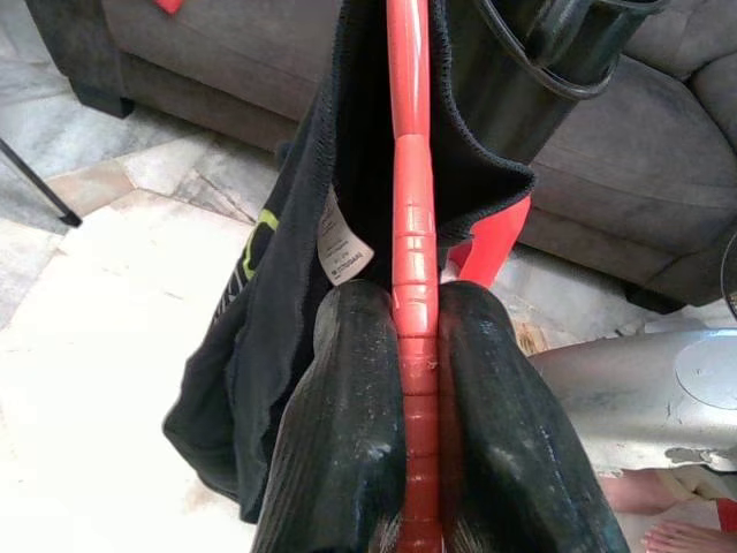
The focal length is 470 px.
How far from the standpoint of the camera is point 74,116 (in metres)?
1.171

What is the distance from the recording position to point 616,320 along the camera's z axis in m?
1.222

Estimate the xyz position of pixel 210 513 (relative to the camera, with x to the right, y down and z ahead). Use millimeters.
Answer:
(-261, 378, 736)

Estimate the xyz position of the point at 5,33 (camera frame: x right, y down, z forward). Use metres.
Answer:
(-1.031, -0.676, 1.297)

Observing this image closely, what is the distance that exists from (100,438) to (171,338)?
206 millimetres

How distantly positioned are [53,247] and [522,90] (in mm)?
925

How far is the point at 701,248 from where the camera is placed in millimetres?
1068

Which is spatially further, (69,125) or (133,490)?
(69,125)

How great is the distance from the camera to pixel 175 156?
1.180 meters

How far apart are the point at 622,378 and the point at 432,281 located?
0.903 ft

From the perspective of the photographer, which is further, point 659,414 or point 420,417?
point 659,414

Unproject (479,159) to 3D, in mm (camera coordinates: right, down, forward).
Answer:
(27, -30, 120)

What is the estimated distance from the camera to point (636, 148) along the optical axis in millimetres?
972

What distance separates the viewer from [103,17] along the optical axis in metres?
0.993

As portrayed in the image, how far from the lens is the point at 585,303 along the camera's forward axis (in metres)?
1.231

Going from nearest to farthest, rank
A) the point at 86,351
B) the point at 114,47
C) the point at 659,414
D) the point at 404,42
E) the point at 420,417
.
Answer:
1. the point at 420,417
2. the point at 404,42
3. the point at 659,414
4. the point at 86,351
5. the point at 114,47

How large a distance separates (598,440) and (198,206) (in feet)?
3.299

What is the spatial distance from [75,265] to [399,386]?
3.446 feet

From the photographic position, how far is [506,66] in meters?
0.550

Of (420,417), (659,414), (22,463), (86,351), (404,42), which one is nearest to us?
(420,417)

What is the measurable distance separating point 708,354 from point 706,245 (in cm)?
97.3

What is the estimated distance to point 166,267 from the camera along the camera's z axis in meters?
0.976

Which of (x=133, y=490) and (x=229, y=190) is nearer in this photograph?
(x=133, y=490)
